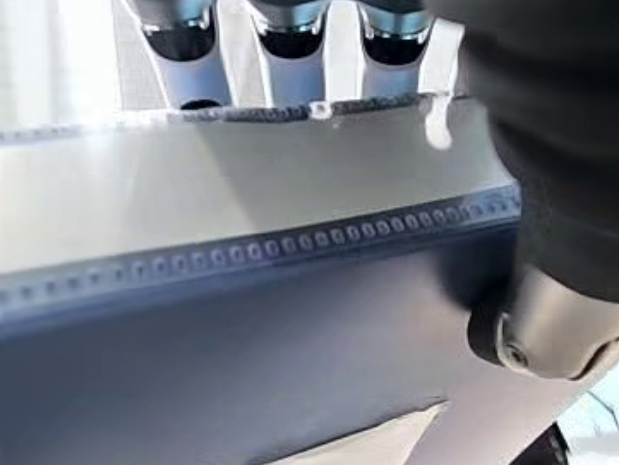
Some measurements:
Camera distance of the spot at pixel (383,232) (centimeters)? Tell me briefly.
=> It's about 8.5 centimetres away.
When you look at this picture and think about how far things are from the camera, which would you say is nearer, the spot at pixel (240,402) or the spot at pixel (582,261)? Tell me briefly.
=> the spot at pixel (582,261)
depth of the spot at pixel (280,225)
Answer in centimeters. Tell me briefly.
=> Roughly 8.1 centimetres.
Measure the spot at pixel (59,136) to the spot at pixel (383,232), straight line. Answer in centimeters. Tell me briefly.
=> Looks like 5.1 centimetres.
